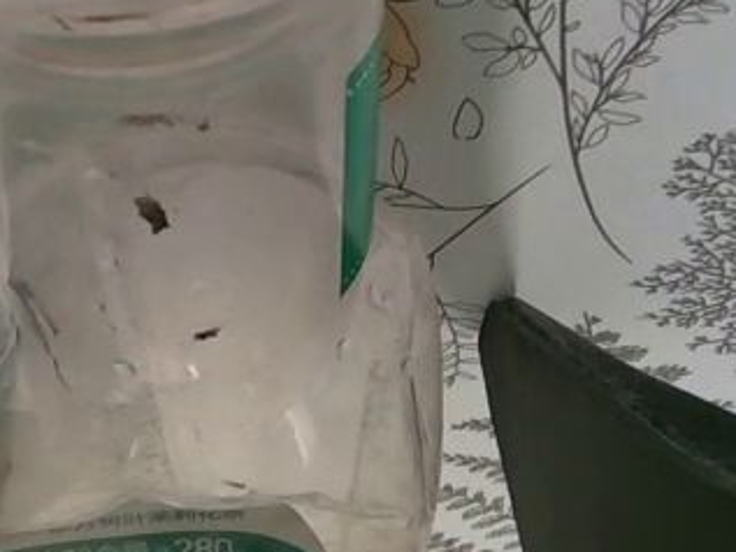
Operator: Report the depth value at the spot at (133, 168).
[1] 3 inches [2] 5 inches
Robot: 1
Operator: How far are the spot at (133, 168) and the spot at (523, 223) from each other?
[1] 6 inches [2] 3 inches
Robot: 2
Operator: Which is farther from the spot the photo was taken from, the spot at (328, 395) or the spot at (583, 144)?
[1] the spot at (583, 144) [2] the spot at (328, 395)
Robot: 1
